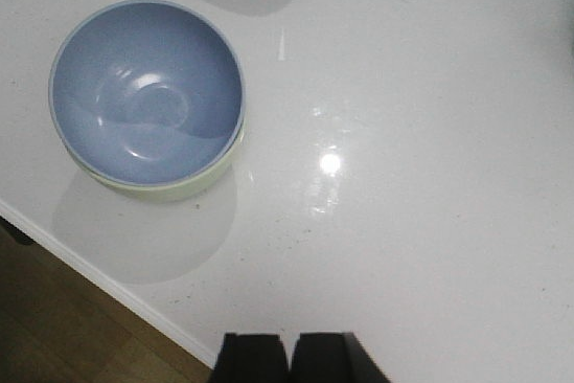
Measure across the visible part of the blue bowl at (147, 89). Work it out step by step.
Actual size ≈ 13.3 cm
Edge pixels: (49, 83), (243, 110)
Size in pixels = sqrt((243 - 49)^2 + (110 - 83)^2) = 196 px
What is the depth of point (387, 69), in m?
0.47
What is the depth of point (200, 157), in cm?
41.3
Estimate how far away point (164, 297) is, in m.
0.38
